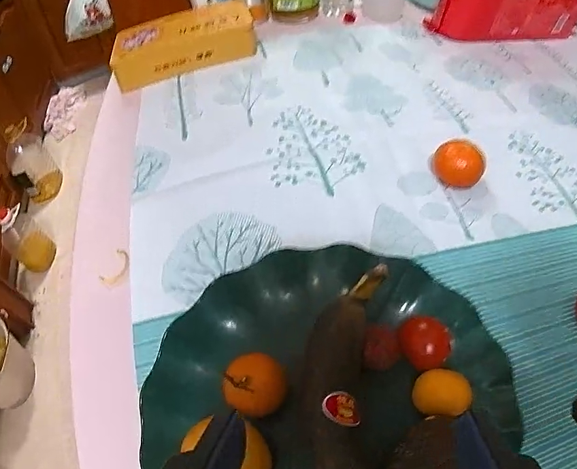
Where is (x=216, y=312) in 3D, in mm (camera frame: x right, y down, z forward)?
(-50, 52, 277)

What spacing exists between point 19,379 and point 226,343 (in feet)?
3.514

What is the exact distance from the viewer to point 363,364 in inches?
9.57

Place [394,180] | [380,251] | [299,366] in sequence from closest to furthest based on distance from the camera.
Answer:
1. [299,366]
2. [380,251]
3. [394,180]

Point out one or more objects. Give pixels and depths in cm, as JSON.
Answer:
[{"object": "blackened banana", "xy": [339, 393], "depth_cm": 21.8}, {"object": "orange", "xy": [457, 162], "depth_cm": 33.0}, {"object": "dark green scalloped plate", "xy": [240, 312], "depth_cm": 28.1}, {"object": "yellow box", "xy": [186, 46], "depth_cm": 47.3}]

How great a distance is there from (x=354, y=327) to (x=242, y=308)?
0.083 metres

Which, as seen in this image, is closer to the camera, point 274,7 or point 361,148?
point 361,148

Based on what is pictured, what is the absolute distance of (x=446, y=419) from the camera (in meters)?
0.206

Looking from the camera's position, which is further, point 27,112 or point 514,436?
point 27,112

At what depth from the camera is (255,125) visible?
1.373 feet

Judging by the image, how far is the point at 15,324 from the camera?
42.56 inches

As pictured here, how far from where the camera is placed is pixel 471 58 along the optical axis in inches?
19.15

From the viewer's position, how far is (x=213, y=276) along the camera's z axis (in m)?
0.319

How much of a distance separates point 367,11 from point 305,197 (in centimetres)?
37.3

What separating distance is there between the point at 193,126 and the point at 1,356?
1.002m

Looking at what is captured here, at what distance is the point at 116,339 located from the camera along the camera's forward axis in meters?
0.297

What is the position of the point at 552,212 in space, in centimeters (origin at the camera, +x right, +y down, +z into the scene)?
(24.0, -2.9, 33.1)

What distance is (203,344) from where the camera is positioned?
0.269 m
